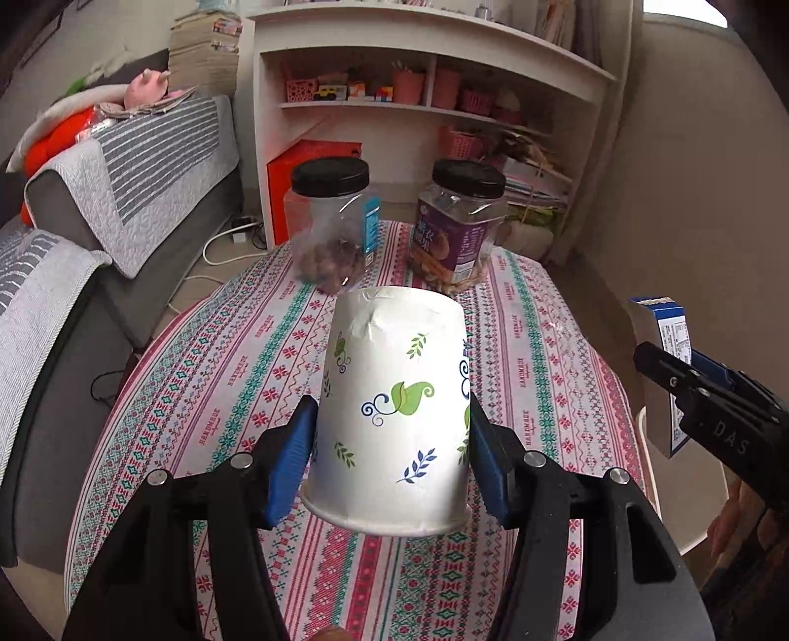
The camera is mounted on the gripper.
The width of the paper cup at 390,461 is 5.2 cm.
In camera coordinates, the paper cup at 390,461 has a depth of 8.5 cm.
